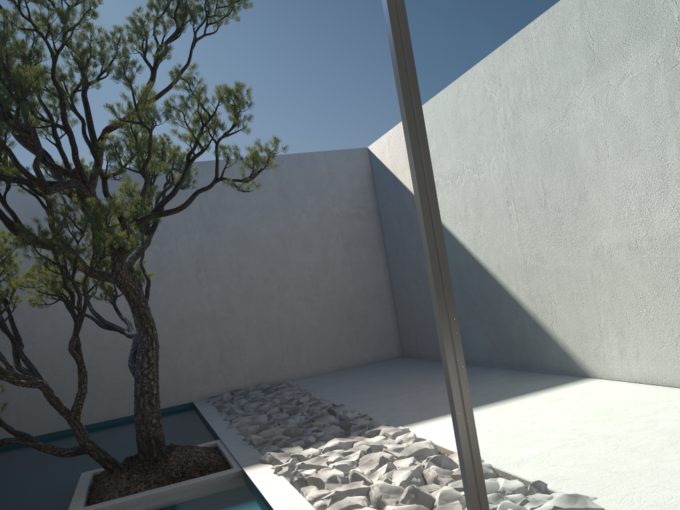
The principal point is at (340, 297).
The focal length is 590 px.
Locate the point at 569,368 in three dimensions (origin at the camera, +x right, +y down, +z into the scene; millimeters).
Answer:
(533, 165, 1363)

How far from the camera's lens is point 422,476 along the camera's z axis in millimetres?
2893

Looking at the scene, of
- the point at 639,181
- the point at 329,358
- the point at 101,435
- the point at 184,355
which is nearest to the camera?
the point at 639,181

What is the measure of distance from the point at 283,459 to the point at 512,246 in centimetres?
261

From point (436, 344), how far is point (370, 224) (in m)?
1.85

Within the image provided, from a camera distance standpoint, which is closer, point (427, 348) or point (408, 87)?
point (408, 87)

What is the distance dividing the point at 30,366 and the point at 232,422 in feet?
5.85

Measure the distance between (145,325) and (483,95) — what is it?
3.07m

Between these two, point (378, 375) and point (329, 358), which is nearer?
point (378, 375)

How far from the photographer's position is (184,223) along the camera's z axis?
681 centimetres

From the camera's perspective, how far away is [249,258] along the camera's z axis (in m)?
7.05

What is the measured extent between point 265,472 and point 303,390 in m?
2.72

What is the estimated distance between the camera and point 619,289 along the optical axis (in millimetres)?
1423

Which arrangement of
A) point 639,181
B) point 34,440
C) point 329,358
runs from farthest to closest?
point 329,358
point 34,440
point 639,181

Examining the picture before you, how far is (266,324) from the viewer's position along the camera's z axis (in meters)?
7.08

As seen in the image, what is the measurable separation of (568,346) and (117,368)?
19.6ft

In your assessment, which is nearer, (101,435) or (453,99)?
(453,99)

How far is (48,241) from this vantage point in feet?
10.2

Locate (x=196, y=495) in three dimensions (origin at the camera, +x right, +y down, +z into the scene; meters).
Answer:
(-0.83, 1.14, 3.40)

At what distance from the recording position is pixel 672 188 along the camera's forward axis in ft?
4.90

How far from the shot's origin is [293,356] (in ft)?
23.5

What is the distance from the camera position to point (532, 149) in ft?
4.45

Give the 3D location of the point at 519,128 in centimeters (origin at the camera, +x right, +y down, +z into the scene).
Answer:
(41, -39, 135)
